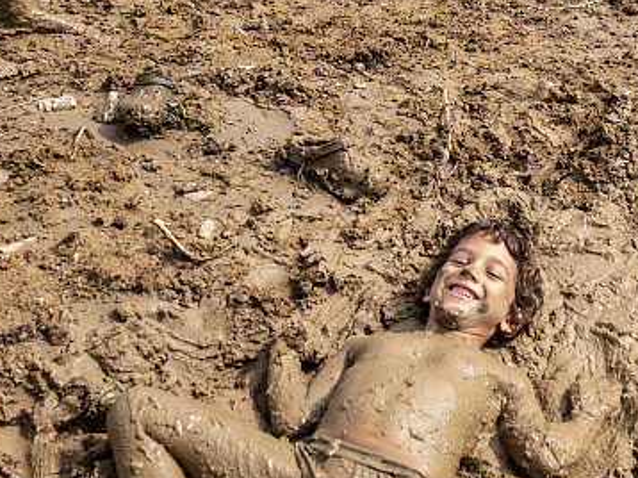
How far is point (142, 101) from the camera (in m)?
4.043
